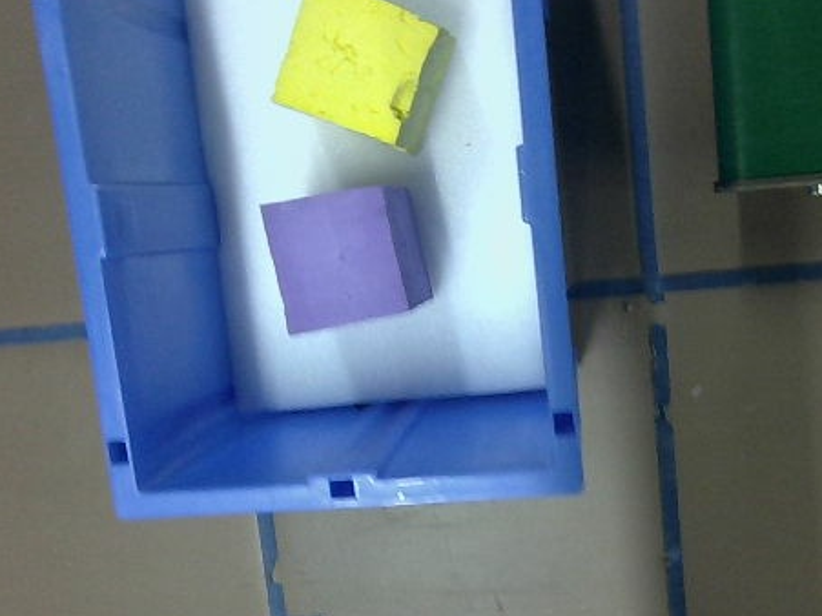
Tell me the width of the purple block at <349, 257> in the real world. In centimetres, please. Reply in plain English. I'd put it at 7.2 cm.
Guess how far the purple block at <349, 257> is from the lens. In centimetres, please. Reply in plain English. Around 39.1 cm.
